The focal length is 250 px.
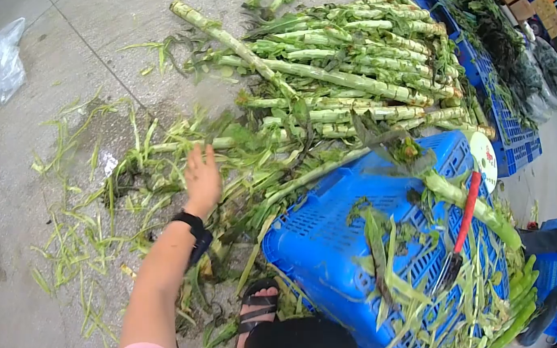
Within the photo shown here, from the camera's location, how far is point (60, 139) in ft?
1.752

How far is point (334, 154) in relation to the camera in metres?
0.673

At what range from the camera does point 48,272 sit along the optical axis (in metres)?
0.467

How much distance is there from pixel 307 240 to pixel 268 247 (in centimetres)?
10.7

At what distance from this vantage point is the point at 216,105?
649 mm

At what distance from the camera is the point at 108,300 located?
507mm

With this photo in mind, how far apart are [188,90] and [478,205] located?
0.739 metres

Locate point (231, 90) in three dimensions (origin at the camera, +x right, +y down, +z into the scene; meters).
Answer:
(-0.130, -0.239, 0.667)

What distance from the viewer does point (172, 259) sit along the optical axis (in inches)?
12.54

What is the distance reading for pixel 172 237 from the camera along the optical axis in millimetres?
348

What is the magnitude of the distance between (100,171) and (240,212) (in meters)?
0.411

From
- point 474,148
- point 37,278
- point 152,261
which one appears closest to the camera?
point 152,261

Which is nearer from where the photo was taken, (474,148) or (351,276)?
(351,276)

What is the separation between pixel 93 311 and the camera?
1.603ft

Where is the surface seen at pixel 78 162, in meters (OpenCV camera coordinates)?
(-0.567, -0.044, 0.539)

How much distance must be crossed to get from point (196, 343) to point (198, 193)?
1.496 ft

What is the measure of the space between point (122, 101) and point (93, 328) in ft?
2.287

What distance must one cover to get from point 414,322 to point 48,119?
1077 mm

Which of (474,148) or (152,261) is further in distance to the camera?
(474,148)

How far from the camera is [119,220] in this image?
548mm

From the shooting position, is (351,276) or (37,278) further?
(37,278)

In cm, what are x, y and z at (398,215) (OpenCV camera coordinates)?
(17.3, 5.6, 32.2)

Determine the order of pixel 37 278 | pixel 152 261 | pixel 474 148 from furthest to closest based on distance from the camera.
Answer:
pixel 474 148, pixel 37 278, pixel 152 261
